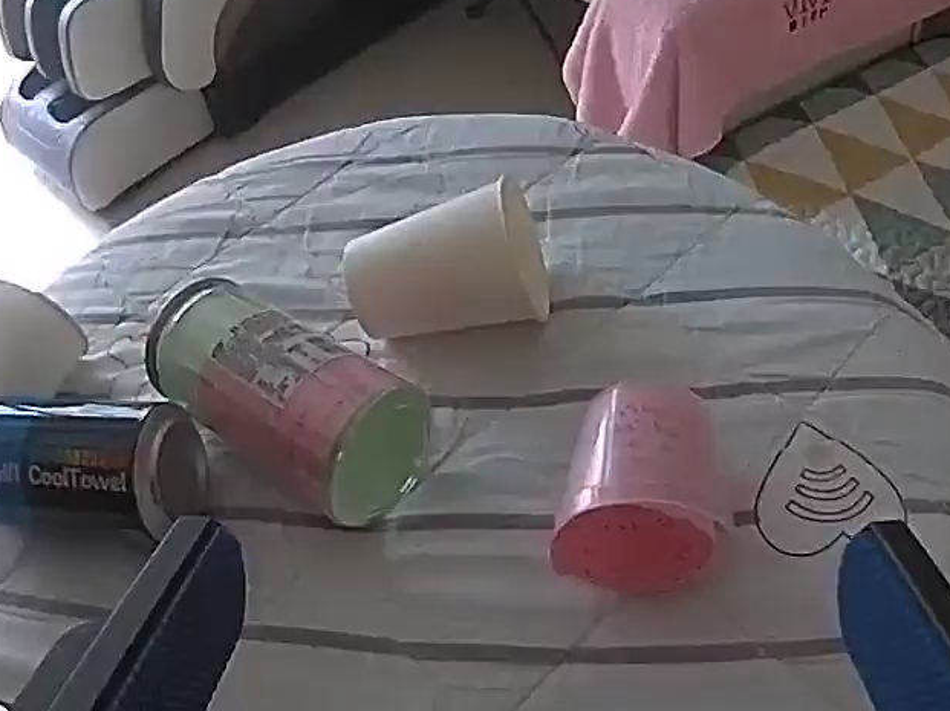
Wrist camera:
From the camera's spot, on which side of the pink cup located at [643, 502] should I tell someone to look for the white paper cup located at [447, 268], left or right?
left
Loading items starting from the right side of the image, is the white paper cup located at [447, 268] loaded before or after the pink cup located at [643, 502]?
after
